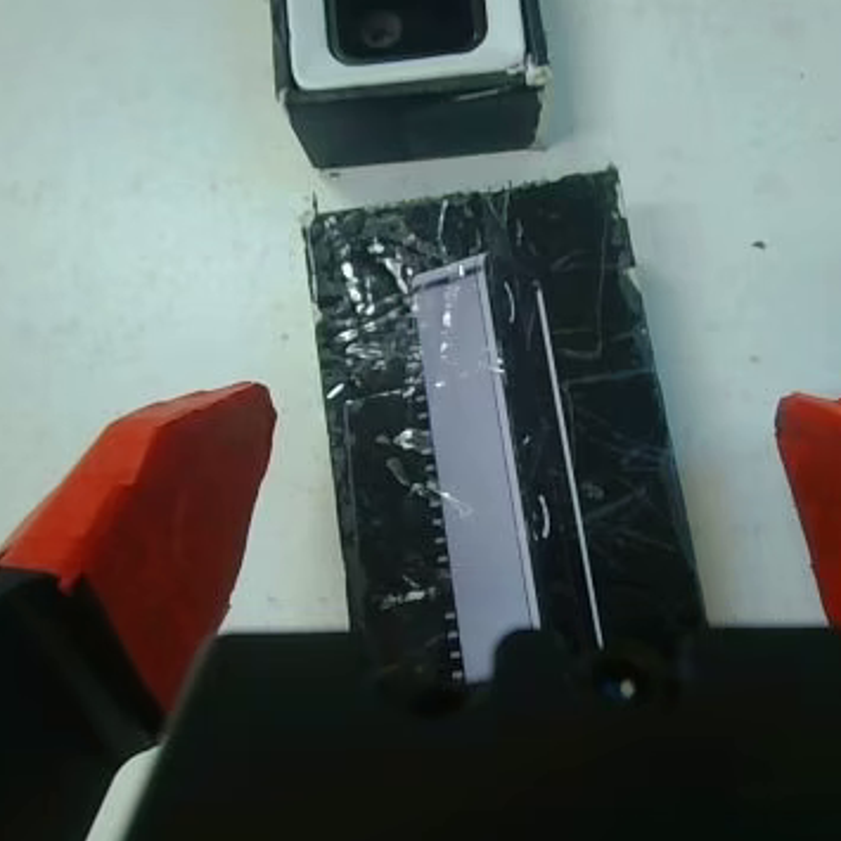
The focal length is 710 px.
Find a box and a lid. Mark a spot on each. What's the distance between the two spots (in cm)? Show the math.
Box: pixel (408, 81), depth ≈ 12.9 cm
Lid: pixel (505, 425), depth ≈ 11.7 cm
Difference across the image ≈ 6.6 cm
Depth difference = 12.9 - 11.7 = 1.2 cm
Total distance = √(difference across the image² + depth difference²) = √(6.6² + 1.2²) = 6.7 cm
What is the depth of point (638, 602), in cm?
11.2
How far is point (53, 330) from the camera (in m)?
0.147
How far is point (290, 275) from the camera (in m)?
0.148
